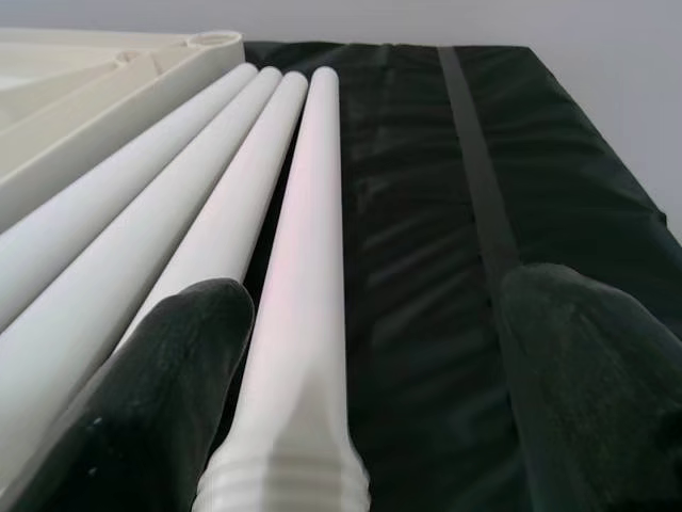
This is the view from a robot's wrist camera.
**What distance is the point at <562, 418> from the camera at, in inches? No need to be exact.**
3 in

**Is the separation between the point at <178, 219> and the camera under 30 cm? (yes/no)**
Yes

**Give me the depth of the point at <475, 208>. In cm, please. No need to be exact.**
25 cm

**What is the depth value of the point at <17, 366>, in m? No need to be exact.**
0.12 m

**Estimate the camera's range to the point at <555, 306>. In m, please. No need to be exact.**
0.08 m

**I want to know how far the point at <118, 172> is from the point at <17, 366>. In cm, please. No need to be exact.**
11 cm

